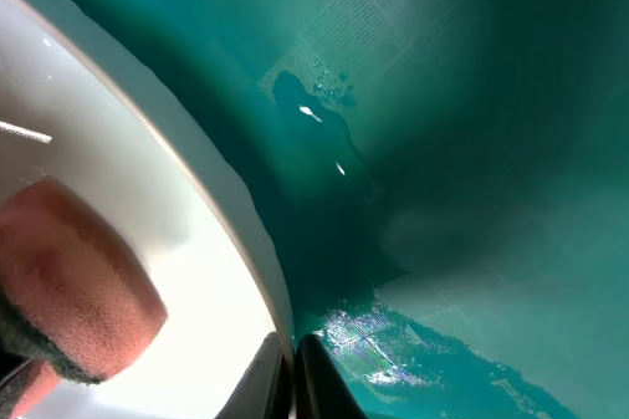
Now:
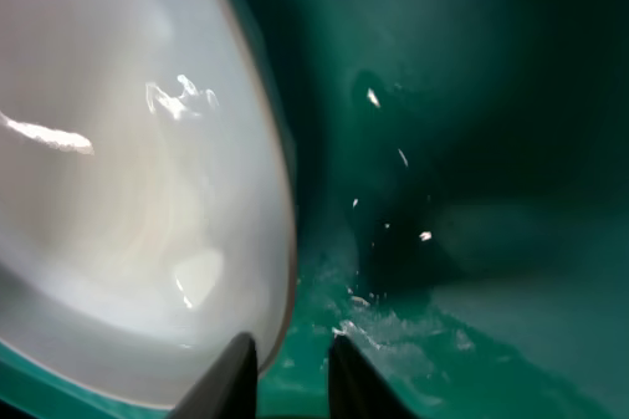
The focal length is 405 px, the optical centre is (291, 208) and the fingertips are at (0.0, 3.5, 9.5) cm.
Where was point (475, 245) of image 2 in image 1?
[408, 241]
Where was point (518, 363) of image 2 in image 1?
[465, 356]
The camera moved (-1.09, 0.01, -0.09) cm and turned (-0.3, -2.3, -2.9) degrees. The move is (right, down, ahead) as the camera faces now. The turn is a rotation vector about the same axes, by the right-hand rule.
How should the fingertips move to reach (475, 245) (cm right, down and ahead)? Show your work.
Match in image 1: (408, 241)
Lens distortion: small
Corrected for the turn = (408, 241) rotated by (0.3, 2.3, 2.9) degrees = (424, 246)
Parallax in x = 424 - 475 = -51 px
Pixels from centre = 424 - 291 = 133 px
Depth = (focal length × move right - pixels from centre × move ahead) / parallax = (405 × (-1.09) - 133 × (-0.09)) / (-51) = (-441.45 - (-11.97)) / (-51) = -429.48 / (-51) = 8.4 cm
Right of the camera = (x - centre x) × depth / focal length = (475 - 291) × 8.4 / 405 = 3.8 cm
Down from the camera = (y - centre y) × depth / focal length = (245 - 208) × 8.4 / 405 = 0.8 cm
From the fingertips = (right, down, depth) - fingertips = (3.8, 0.8, 8.4) - (0.0, 3.5, 9.5) = (3.8, -2.7, -1.1) cm
Between the fingers? no
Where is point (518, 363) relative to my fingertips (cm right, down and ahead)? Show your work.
Match in image 1: (465, 356)
Lens distortion: small
Corrected for the turn = (465, 356) rotated by (0.3, 2.3, 2.9) degrees = (476, 365)
Parallax in x = 476 - 518 = -42 px
Pixels from centre = 476 - 291 = 185 px
Depth = (focal length × move right - pixels from centre × move ahead) / parallax = (405 × (-1.09) - 185 × (-0.09)) / (-42) = (-441.45 - (-16.65)) / (-42) = -424.8 / (-42) = 10.1 cm
Right of the camera = (x - centre x) × depth / focal length = (518 - 291) × 10.1 / 405 = 5.7 cm
Down from the camera = (y - centre y) × depth / focal length = (363 - 208) × 10.1 / 405 = 3.9 cm
From the fingertips = (right, down, depth) - fingertips = (5.7, 3.9, 10.1) - (0.0, 3.5, 9.5) = (5.7, 0.4, 0.6) cm
Between the fingers? no
